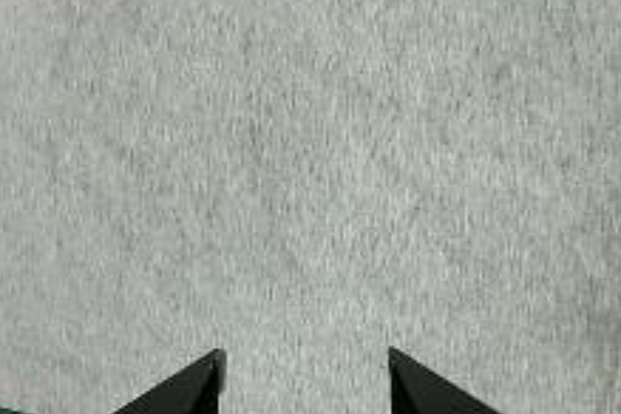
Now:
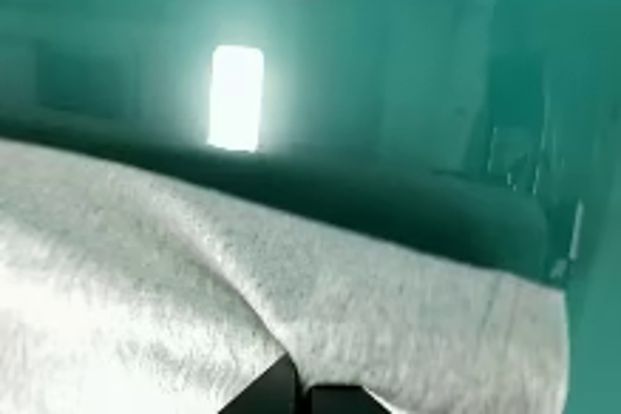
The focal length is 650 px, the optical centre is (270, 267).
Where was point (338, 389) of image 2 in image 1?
on the gripper
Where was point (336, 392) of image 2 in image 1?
on the gripper
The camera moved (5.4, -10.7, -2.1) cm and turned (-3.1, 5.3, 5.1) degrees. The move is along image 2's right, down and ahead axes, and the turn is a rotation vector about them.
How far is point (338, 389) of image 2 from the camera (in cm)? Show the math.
In image 1: it moves with the camera, so can't triangulate
Depth by eye: about 13.8 cm
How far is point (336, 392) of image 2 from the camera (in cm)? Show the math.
In image 1: it moves with the camera, so can't triangulate
Depth by eye: about 13.6 cm
